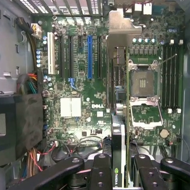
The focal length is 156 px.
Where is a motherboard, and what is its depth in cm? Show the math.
Pixel: (76, 107)
Edges: (39, 78), (182, 75)
Apparent size = sqrt((182 - 39)**2 + (78 - 75)**2) = 143 px
Physical size ~ 31.0 cm
Distance = focal length * physical size / apparent size = 156 * 31.0 / 143 = 33.8 cm
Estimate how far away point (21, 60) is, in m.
0.291
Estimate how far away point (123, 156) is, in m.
0.130
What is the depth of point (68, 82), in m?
0.340
